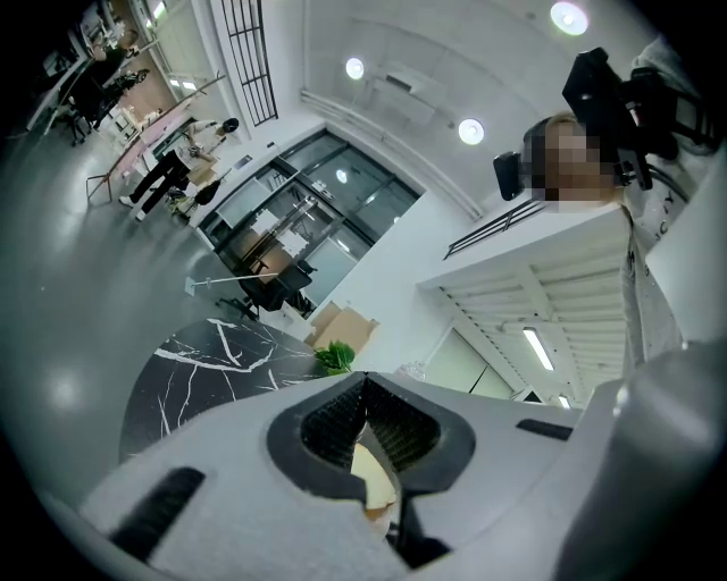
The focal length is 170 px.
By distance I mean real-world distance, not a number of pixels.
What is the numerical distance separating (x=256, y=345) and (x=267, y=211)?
414.3 centimetres

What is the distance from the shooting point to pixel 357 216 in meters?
3.755

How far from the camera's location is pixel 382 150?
3.697 metres

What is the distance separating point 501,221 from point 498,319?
173.1cm

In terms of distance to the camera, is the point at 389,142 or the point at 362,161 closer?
the point at 389,142

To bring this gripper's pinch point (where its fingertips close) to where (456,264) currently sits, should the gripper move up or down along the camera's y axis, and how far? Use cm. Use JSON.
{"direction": "up", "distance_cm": 42.5}

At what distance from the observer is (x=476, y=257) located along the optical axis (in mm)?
1985

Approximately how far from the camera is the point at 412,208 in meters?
3.618

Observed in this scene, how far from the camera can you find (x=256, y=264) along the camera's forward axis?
323.8 cm

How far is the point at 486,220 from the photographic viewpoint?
3125 mm

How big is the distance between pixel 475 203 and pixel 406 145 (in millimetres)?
2167

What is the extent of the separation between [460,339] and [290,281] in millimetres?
3671

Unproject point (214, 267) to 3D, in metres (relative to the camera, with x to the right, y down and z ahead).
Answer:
(-2.729, -0.405, 2.517)

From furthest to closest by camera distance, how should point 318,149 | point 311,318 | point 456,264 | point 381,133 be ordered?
point 318,149 > point 381,133 > point 311,318 > point 456,264

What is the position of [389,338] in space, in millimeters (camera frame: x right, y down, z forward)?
(464, 942, 3182)

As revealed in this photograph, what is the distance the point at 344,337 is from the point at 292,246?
85.27 inches

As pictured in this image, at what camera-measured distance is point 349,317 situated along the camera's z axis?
3.050 meters

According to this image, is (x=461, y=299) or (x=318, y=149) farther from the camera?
(x=318, y=149)

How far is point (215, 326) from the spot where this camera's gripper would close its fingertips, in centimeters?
30.3

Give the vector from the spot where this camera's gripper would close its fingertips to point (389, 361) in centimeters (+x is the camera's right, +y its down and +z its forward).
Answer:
(45.8, 132.8, 301.5)

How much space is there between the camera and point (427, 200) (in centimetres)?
371.9

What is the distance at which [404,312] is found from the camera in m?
3.301

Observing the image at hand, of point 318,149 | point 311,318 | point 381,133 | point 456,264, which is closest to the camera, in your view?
point 456,264

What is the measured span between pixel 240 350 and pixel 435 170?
4.690m

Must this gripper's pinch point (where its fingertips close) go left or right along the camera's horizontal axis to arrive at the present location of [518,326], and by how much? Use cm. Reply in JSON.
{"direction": "right", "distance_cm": 254.8}

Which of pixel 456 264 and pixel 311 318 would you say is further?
pixel 311 318

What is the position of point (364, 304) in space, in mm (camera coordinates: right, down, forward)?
(-11, 284, 3180)
